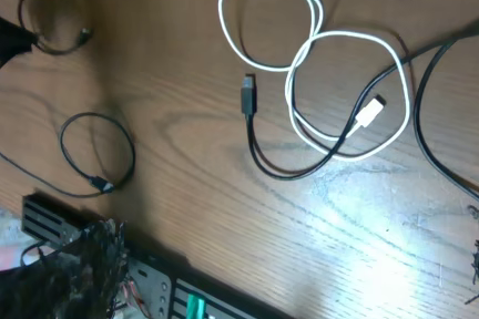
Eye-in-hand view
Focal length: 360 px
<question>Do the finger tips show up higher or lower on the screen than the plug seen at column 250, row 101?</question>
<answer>lower</answer>
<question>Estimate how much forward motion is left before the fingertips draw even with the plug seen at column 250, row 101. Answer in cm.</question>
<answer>about 28.3 centimetres</answer>
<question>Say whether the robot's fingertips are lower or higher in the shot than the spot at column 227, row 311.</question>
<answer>higher</answer>
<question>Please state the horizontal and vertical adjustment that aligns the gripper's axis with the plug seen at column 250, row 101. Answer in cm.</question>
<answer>left 4.3 centimetres, down 6.0 centimetres</answer>
